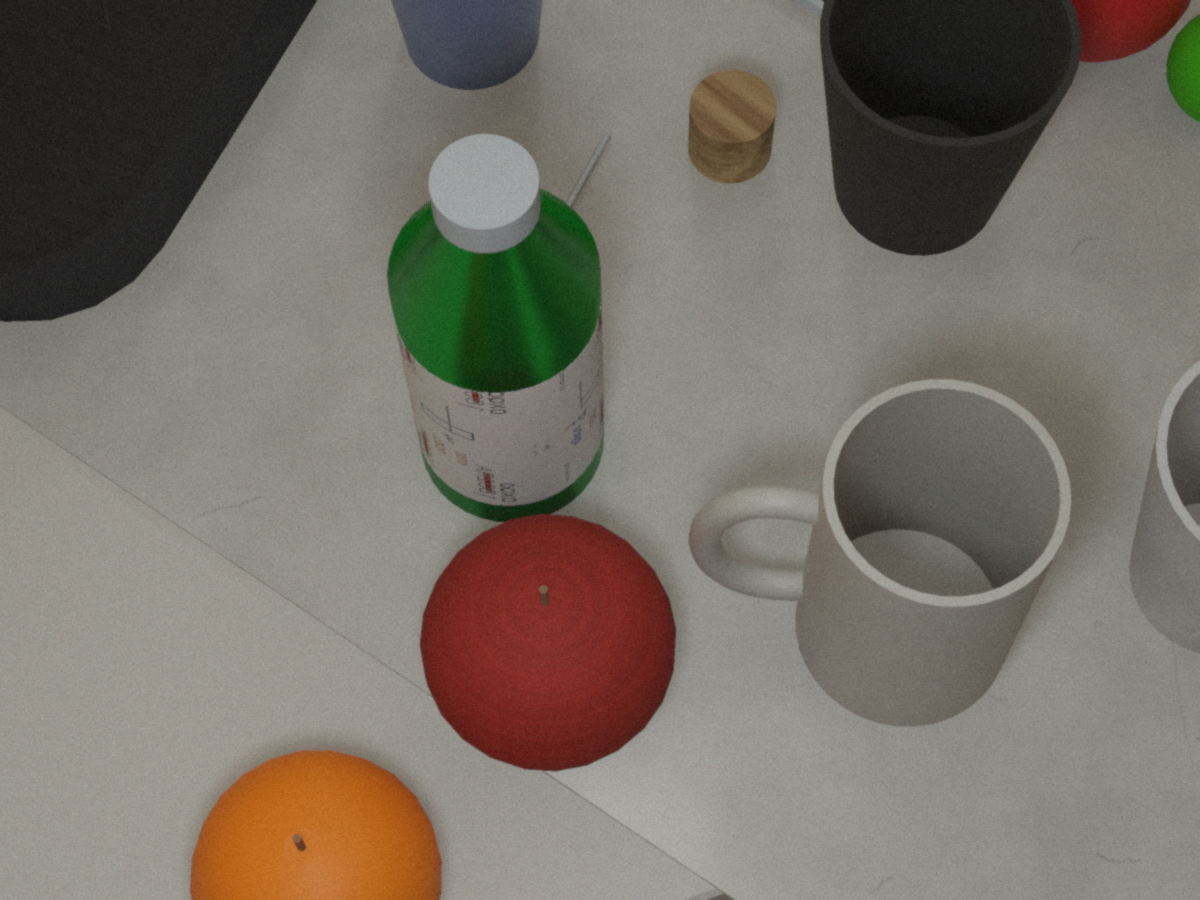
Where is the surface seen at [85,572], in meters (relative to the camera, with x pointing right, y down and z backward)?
(-0.171, 0.041, -0.743)

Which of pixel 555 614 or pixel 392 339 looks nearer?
pixel 555 614

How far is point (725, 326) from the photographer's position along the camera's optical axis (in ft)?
2.54

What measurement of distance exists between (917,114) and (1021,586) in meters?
0.25

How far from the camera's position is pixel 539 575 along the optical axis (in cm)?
66.1

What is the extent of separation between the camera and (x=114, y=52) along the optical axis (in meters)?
0.82

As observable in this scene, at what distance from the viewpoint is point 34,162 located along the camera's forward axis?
0.80 metres

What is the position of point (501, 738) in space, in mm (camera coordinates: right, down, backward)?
(-29, 86, -664)

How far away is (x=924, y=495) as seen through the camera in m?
0.71

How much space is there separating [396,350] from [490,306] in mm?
152

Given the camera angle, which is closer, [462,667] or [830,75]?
[462,667]

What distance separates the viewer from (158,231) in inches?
30.76

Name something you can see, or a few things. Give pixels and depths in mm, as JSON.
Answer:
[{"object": "cylinder", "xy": [731, 126], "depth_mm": 777}]

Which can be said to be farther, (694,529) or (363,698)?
(363,698)

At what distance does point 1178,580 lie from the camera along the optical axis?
2.220 ft

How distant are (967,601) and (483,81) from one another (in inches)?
11.82

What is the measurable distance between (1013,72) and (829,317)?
0.10 m

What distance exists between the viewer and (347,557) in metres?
0.74
